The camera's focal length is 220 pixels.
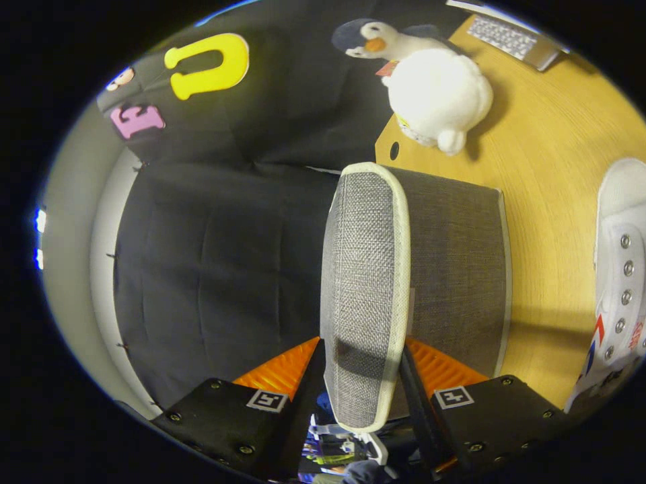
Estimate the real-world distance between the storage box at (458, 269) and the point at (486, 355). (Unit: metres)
0.11 meters
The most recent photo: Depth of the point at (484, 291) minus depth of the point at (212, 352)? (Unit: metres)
-0.67 meters
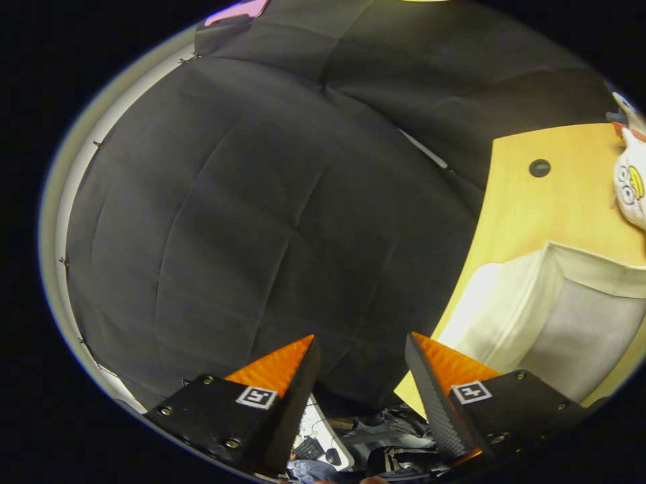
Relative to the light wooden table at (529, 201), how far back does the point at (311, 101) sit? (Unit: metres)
0.35 meters
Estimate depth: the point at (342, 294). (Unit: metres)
0.77 meters
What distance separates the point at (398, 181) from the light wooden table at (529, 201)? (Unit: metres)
0.48 meters
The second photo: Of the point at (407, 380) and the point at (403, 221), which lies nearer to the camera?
The point at (407, 380)
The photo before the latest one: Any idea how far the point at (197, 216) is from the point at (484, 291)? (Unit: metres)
1.12 meters
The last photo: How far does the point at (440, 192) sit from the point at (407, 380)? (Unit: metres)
0.76 meters
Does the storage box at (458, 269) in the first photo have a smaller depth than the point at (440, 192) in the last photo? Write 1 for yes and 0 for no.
1
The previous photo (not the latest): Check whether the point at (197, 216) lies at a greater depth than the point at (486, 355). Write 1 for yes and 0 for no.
1
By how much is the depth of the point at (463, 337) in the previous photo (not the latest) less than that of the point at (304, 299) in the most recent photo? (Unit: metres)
0.60 meters
